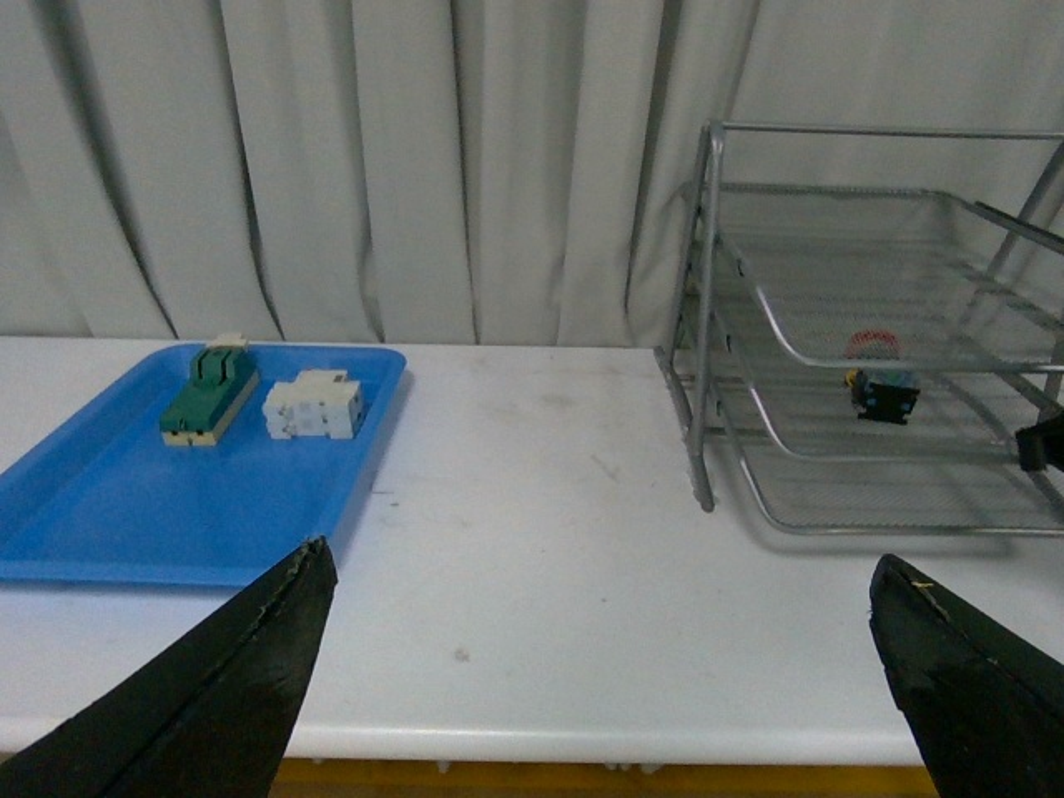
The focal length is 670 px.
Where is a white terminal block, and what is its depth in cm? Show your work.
Pixel: (315, 408)
Edges: (263, 404), (363, 404)
Apparent size = 363 - 263 = 100 px
Real size ≈ 8.3 cm
Depth = focal length * real size / apparent size = 670 * 8.3 / 100 = 55.6 cm
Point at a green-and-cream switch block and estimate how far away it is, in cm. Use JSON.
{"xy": [208, 393], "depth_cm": 59.1}
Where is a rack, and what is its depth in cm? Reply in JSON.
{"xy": [705, 315], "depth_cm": 48.4}
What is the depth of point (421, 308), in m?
0.715
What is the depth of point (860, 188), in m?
0.632
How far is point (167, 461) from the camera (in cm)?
56.1
